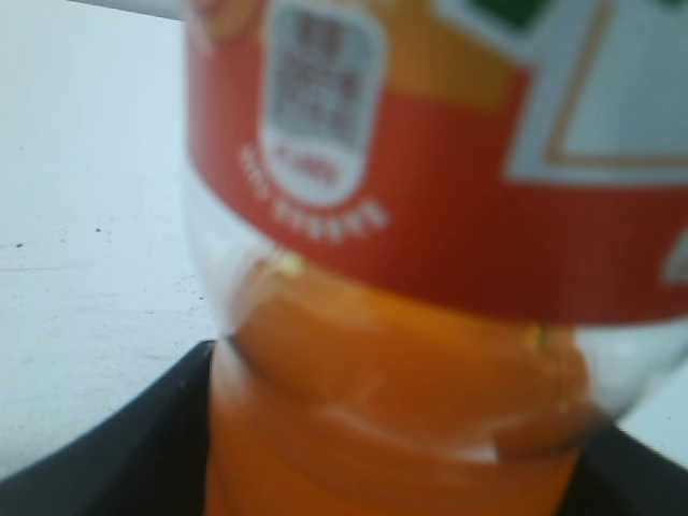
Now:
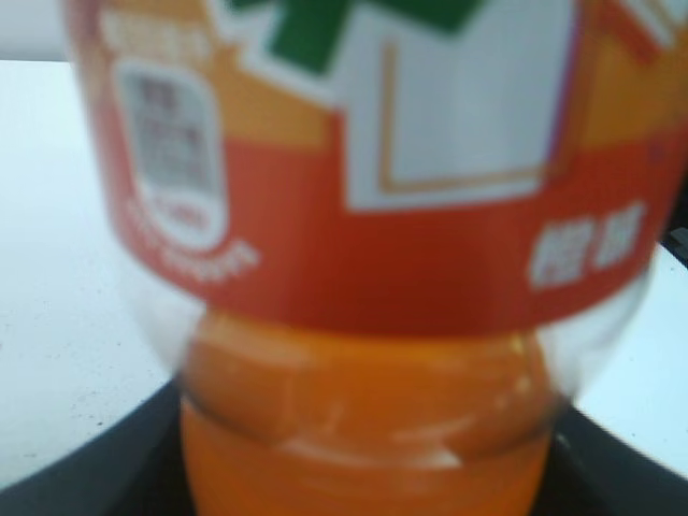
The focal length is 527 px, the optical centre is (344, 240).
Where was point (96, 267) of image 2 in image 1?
[178, 195]
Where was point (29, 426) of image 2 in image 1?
[146, 301]
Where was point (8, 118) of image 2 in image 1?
[77, 63]
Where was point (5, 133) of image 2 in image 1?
[77, 76]
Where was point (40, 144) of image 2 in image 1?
[110, 90]
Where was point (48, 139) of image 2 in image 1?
[117, 86]
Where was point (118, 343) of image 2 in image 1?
[207, 254]
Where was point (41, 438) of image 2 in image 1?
[157, 311]
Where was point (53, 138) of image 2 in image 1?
[121, 86]
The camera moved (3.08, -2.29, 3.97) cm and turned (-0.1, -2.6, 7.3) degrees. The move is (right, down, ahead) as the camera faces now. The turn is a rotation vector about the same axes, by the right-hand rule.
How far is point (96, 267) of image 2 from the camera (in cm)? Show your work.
Same point in image 1: (178, 195)
Lens distortion: small
Corrected for the turn = (178, 195) rotated by (0.1, 2.6, -7.3) degrees = (200, 214)
Shift in x = 200 - 96 = 104 px
Pixels from centre = 200 - 344 = -144 px
Depth = (focal length * move right - pixels from centre * move ahead) / shift = (527 * 3.08 - (-144) * 3.97) / 104 = (1623.16 - (-571.68)) / 104 = 2194.84 / 104 = 21.1 cm
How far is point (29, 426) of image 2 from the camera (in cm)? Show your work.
Same point in image 1: (146, 301)
Lens distortion: small
Corrected for the turn = (146, 301) rotated by (0.1, 2.6, -7.3) degrees = (182, 322)
Shift in x = 182 - 29 = 153 px
Pixels from centre = 182 - 344 = -162 px
Depth = (focal length * move right - pixels from centre * move ahead) / shift = (527 * 3.08 - (-162) * 3.97) / 153 = (1623.16 - (-643.14)) / 153 = 2266.3 / 153 = 14.8 cm
